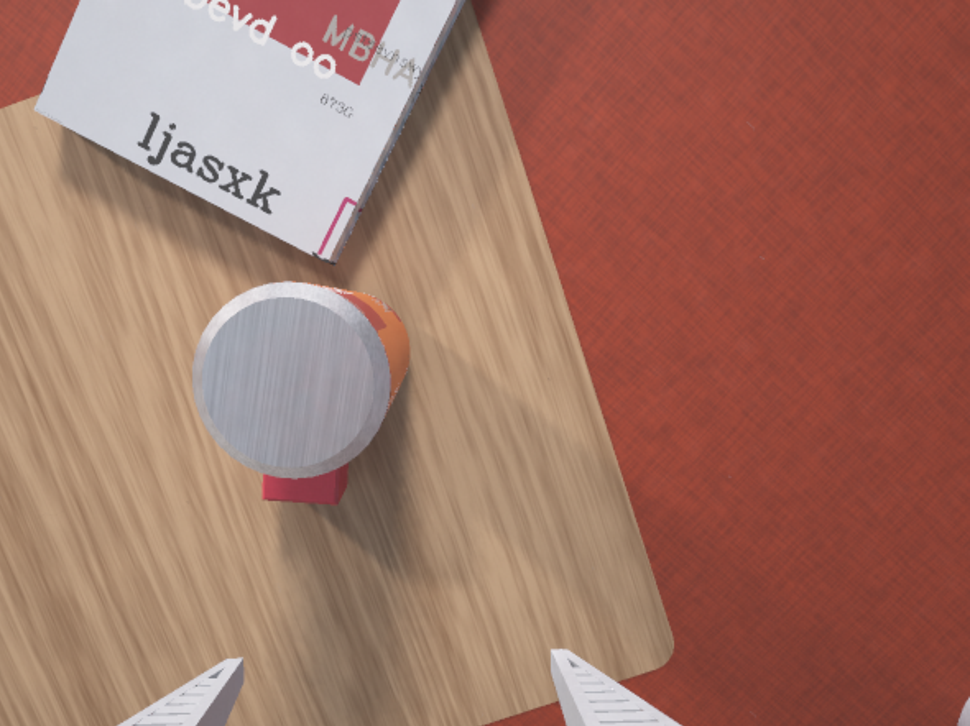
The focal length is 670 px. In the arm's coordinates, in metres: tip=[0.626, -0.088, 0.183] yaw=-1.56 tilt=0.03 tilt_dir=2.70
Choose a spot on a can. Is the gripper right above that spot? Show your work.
Can: pixel (298, 376)
Spot straight below the gripper: (417, 496)
Gap right in the picture ≈ -0.025 m
Gap up in the picture ≈ 0.072 m
Picture right, in the arm's axes = (cos(yaw), sin(yaw)) = (cos(-1.56), sin(-1.56)) = (0.011, -1.000)
Picture up, in the arm's axes = (-sin(yaw), cos(yaw)) = (1.000, 0.011)
Move = gap right * picture right + gap up * picture up = -0.025 * (0.011, -1.000) + 0.072 * (1.000, 0.011) = (0.072, 0.026) m
Target = tip + move = (0.626, -0.088) + (0.072, 0.026) = (0.698, -0.062) m
Length of the move = sqrt(0.072^2 + 0.026^2) = 0.077 m
Lined up (within 0.02 m)? 0.077 >= 0.02, so no
